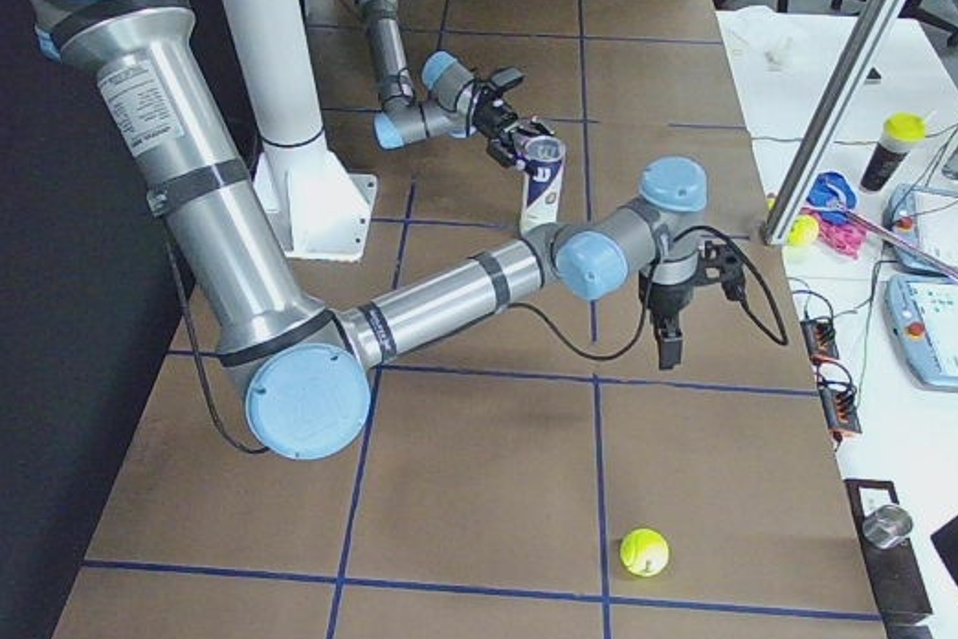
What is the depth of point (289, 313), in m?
0.633
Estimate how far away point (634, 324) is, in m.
1.314
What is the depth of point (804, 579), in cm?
102.3
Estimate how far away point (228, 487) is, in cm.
111.1
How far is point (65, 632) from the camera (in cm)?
97.8
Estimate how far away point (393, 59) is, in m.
1.472
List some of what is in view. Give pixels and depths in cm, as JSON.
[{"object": "small metal cup", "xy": [889, 526], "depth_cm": 108.2}, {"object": "cup with yellow lid", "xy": [900, 131], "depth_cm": 156.2}, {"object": "spare tennis ball on desk", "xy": [802, 230], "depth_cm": 154.9}, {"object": "orange black circuit board", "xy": [819, 333], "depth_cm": 138.6}]
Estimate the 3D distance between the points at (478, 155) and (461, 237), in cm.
28.5
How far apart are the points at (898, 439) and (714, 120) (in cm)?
90.1
